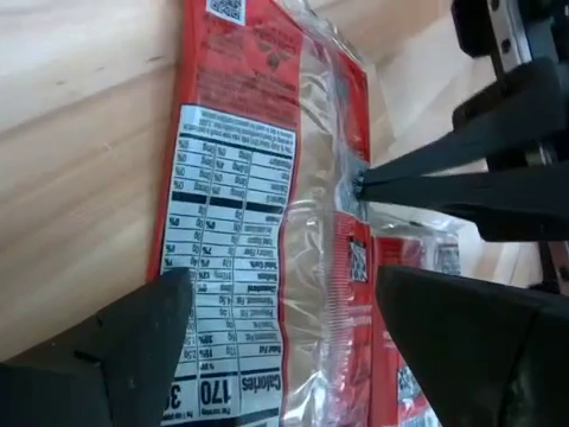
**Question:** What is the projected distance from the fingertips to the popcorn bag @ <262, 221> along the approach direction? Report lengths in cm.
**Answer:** 2.2 centimeters

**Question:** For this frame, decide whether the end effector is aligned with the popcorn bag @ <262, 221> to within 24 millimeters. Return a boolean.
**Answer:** true

